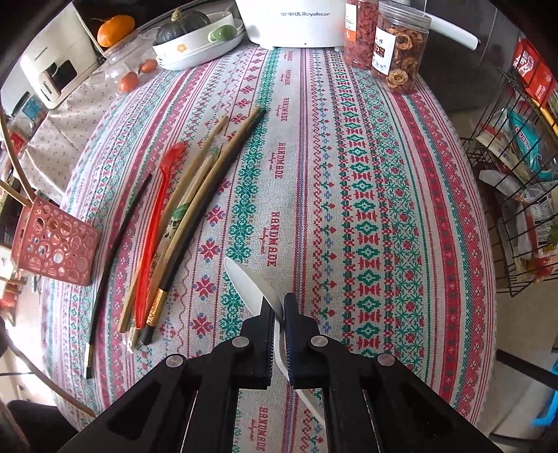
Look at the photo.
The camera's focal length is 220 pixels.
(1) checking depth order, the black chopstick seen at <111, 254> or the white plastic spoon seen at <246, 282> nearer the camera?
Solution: the white plastic spoon
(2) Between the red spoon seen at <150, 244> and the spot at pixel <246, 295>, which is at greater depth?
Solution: the red spoon seen at <150, 244>
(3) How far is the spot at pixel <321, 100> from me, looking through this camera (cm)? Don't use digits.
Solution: nineteen centimetres
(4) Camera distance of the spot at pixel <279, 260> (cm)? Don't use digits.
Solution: fifteen centimetres
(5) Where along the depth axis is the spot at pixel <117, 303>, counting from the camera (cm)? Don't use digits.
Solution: fifteen centimetres
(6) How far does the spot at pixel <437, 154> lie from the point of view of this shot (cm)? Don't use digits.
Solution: fifteen centimetres
